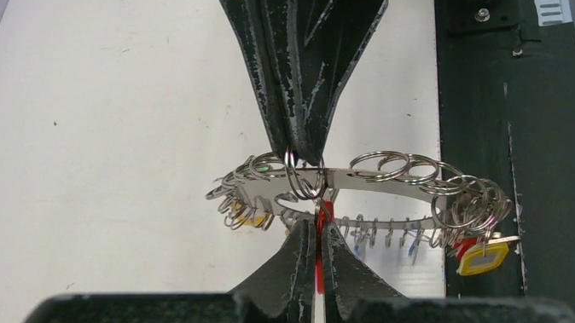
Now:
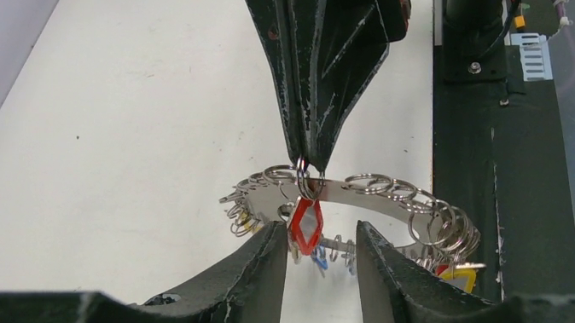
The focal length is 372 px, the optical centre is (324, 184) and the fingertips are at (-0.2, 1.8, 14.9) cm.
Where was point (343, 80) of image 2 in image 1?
[333, 44]
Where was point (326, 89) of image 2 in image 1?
[312, 58]
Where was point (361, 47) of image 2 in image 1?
out of view
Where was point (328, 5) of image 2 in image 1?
out of view
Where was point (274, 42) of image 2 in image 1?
[237, 3]
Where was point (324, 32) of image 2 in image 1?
out of view
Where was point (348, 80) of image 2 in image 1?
[340, 44]
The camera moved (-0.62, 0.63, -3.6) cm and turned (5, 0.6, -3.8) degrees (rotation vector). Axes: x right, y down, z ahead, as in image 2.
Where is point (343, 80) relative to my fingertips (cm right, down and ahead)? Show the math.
Match in image 1: (333, 44)
Lens distortion: small
With the camera's turn undone = (333, 44) rotated by (-5, -0.6, 3.8) degrees = (337, 81)
Shift in x = 337 − 343 = -6 px, too small to triangulate
Depth by eye ≈ 18.7 cm
Right of the camera = (x − centre x) × depth ÷ focal length = (343 − 324) × 18.7 ÷ 372 = 1.0 cm
Down from the camera = (y − centre y) × depth ÷ focal length = (80 − 184) × 18.7 ÷ 372 = -5.2 cm
Offset = (right, down, depth) − fingertips = (1.0, -5.2, 18.7) − (-0.2, 1.8, 14.9) = (1.2, -7.0, 3.8) cm
Would the fingertips close on that exact spot? no
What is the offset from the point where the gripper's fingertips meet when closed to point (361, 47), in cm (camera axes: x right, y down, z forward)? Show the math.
Match in image 1: out of view, so can't triangulate
Depth by eye ≈ 18.8 cm
Right of the camera = (x − centre x) × depth ÷ focal length = (361 − 324) × 18.8 ÷ 372 = 1.9 cm
Down from the camera = (y − centre y) × depth ÷ focal length = (47 − 184) × 18.8 ÷ 372 = -6.9 cm
Offset = (right, down, depth) − fingertips = (1.9, -6.9, 18.8) − (-0.2, 1.8, 14.9) = (2.1, -8.7, 3.9) cm
Would the fingertips close on that exact spot? no
